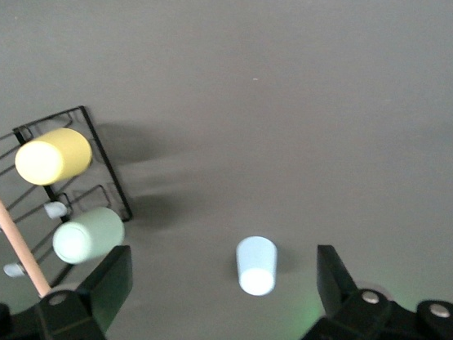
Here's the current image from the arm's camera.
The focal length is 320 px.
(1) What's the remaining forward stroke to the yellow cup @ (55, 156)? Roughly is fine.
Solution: 10 inches.
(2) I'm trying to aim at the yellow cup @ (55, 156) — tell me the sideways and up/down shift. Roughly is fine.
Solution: 9 inches left, 1 inch up.
